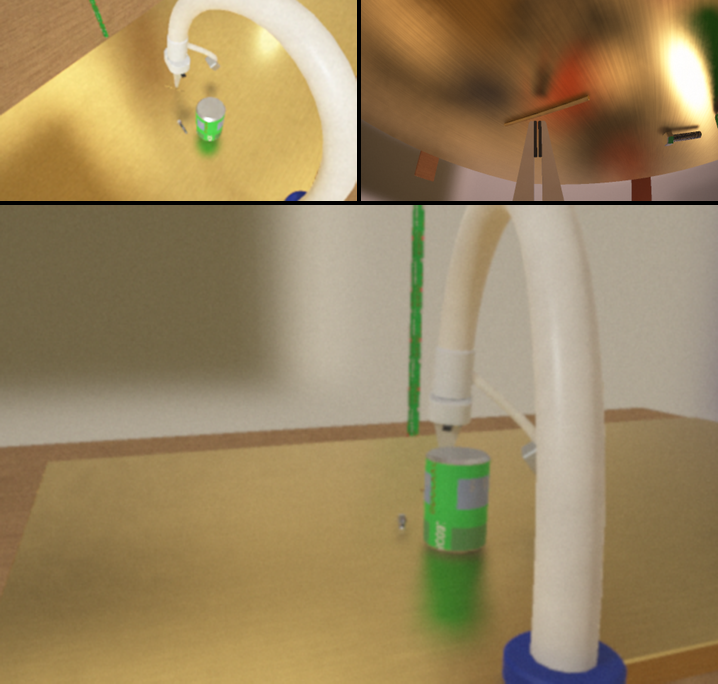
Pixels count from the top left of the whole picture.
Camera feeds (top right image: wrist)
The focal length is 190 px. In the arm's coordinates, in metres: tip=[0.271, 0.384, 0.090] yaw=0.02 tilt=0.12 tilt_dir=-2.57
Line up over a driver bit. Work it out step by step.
Driver bit: at (549, 111)
Going straight down, the gripper lands at: (538, 108)
Offset right in the image ≈ 0.007 m
Offset up in the image ≈ 0.002 m
Image right, in the arm's axes = (cos(yaw), sin(yaw)) = (cos(0.02), sin(0.02)) = (1.000, 0.020)
Image up, in the arm's axes = (-sin(yaw), cos(yaw)) = (-0.020, 1.000)
Move = offset right × image right + offset up × image up = 0.007 × (1.000, 0.020) + 0.002 × (-0.020, 1.000) = (0.007, 0.002) m
Target = tip + move = (0.271, 0.384) + (0.007, 0.002) = (0.278, 0.386) m
Length of the move = √(0.007² + 0.002²) = 0.007 m
Already lined up (within 0.02 m)? 0.007 < 0.02, so yes
